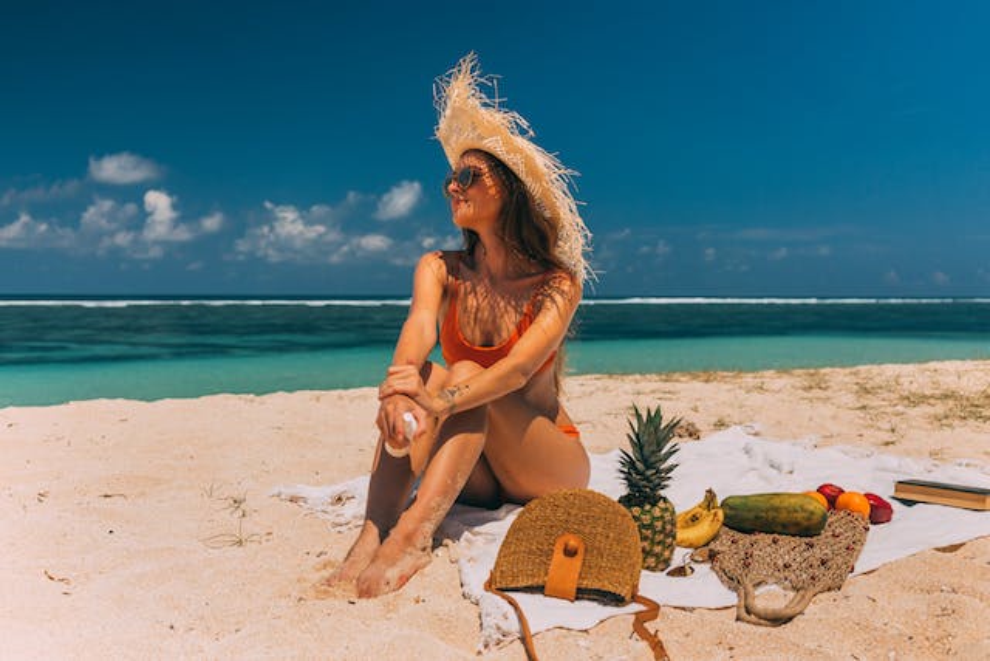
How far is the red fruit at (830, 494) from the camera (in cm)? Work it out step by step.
Edge pixels: (818, 486), (836, 507)
Physical size ≈ 16.8 cm
Apparent size = √((836 - 818)² + (507 - 486)²) = 28 px
Focal length ≈ 720 px
Depth = focal length × physical size / apparent size = 720 × 16.8 / 28 = 432.0 cm
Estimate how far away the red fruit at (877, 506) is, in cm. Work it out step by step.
Edge pixels: (875, 494), (875, 525)
Physical size ≈ 18.1 cm
Apparent size = 525 - 494 = 31 px
Depth = focal length × physical size / apparent size = 720 × 18.1 / 31 = 420.4 cm
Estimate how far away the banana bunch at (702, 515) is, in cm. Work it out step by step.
Edge pixels: (675, 544), (720, 505)
Physical size ≈ 32.9 cm
Apparent size = √((720 - 675)² + (544 - 505)²) = 60 px
Depth = focal length × physical size / apparent size = 720 × 32.9 / 60 = 394.8 cm
